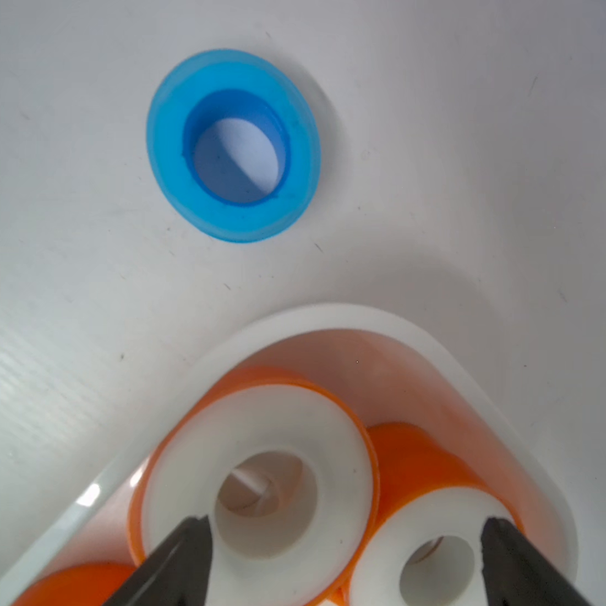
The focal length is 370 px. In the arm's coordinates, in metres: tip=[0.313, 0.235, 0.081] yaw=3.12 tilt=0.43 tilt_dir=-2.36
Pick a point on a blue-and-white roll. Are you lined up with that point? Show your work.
Blue-and-white roll: at (234, 146)
Going straight down, the gripper lands at: (320, 492)
Gap right in the image ≈ -0.021 m
Gap up in the image ≈ 0.105 m
Image right, in the arm's axes = (cos(yaw), sin(yaw)) = (cos(3.12), sin(3.12)) = (-1.000, 0.022)
Image up, in the arm's axes = (-sin(yaw), cos(yaw)) = (-0.022, -1.000)
Move = gap right × image right + gap up × image up = -0.021 × (-1.000, 0.022) + 0.105 × (-0.022, -1.000) = (0.019, -0.105) m
New position = tip + move = (0.313, 0.235) + (0.019, -0.105) = (0.332, 0.130) m
Distance to move = √(0.019² + (-0.105)²) = 0.107 m
Lined up (within 0.02 m)? 0.107 ≥ 0.02, so no
